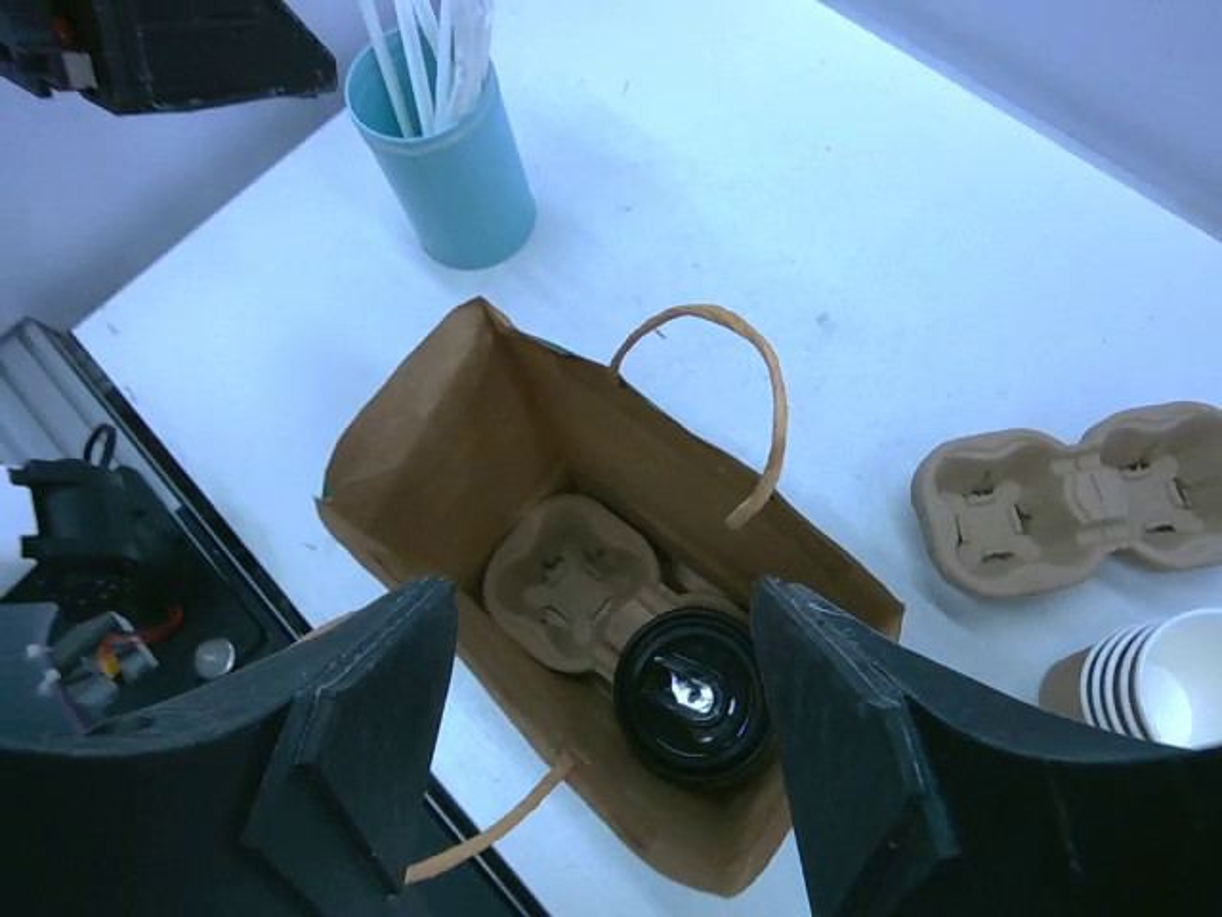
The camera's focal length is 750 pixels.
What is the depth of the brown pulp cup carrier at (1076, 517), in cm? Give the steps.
True size ≈ 8.7 cm
Edge pixels: (1064, 444), (1086, 577)
Size in pixels = √((1086 − 1064)² + (577 − 444)²) = 135 px
Distance from the camera = focal length × true size ÷ size in pixels = 750 × 8.7 ÷ 135 = 48.3 cm
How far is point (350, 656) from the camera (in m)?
0.094
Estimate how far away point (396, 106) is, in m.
0.561
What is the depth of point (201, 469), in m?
0.606
